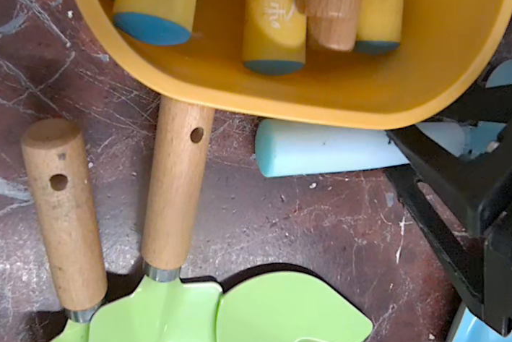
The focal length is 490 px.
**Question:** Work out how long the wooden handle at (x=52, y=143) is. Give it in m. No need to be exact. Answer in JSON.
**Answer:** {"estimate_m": 0.08}

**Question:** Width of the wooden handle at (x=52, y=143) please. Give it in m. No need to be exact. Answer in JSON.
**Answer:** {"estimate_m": 0.02}

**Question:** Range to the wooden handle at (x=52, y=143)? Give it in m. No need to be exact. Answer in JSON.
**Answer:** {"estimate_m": 0.18}

